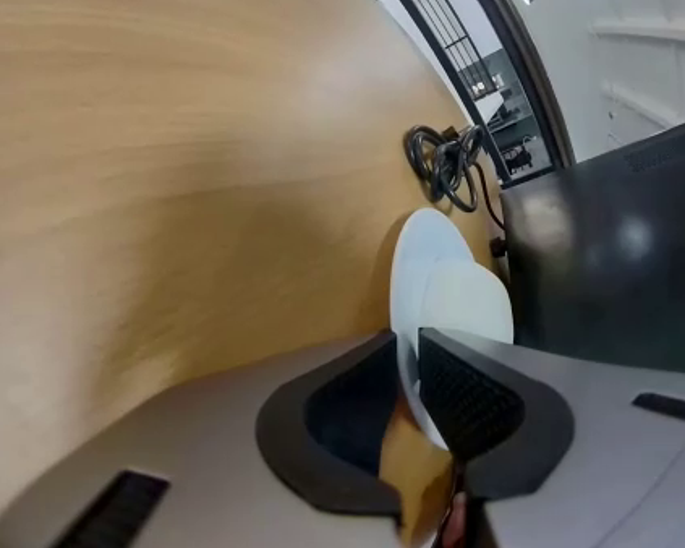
Prompt: For this photo, is the point at 420,287 or the point at 540,310 closer to the camera? Answer in a sentence.
Response: Between the point at 420,287 and the point at 540,310, the one more in the foreground is the point at 420,287.

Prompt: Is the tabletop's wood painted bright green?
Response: No, it's light brown.

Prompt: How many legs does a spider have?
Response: A spider has eight legs.

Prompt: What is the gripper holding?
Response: A thin, rounded white object

Prompt: please estimate depth for the point at 298,218
In millimetres, please. Answer in a sentence.
Response: Measured from the camera, the point at 298,218 is 92 millimeters away.

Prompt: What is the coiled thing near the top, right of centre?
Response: Cable

Prompt: Looking at this photo, what's the depth of the point at 496,362 in millimetres? Answer in a sentence.
Response: The point at 496,362 appears at a camera distance of 69 millimeters.

